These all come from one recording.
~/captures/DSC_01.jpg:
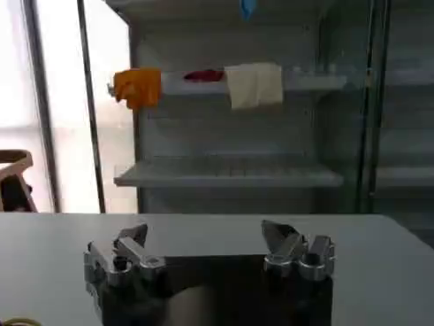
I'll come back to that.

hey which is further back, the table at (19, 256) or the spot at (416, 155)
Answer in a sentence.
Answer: The farther one is the spot at (416, 155).
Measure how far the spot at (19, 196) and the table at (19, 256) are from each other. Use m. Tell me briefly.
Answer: Close to 1.40 m.
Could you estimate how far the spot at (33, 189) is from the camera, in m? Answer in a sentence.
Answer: The camera is 1.94 m from the spot at (33, 189).
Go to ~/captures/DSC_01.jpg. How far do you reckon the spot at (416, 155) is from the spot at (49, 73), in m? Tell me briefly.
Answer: Approximately 2.08 m.
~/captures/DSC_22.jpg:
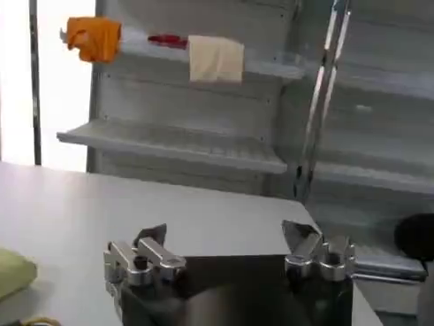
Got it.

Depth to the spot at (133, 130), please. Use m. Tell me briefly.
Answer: Looks like 1.34 m.
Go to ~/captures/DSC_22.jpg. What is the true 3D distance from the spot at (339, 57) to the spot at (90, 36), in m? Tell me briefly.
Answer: Around 0.86 m.
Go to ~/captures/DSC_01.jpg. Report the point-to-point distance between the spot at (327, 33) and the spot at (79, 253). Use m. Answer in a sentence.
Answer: It comes to 1.32 m.
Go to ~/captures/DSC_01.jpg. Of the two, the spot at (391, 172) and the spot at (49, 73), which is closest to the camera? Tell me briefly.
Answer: Looks like the spot at (391, 172).
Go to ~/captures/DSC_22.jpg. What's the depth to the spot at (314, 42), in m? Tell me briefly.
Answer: Estimated at 1.07 m.
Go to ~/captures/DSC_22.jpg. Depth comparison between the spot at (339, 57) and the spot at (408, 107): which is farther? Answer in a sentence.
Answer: The spot at (408, 107) is the farther one.
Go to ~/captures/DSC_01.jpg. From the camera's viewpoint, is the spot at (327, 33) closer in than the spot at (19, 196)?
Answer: yes
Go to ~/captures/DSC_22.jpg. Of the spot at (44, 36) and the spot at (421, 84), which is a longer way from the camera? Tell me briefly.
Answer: Looks like the spot at (44, 36).
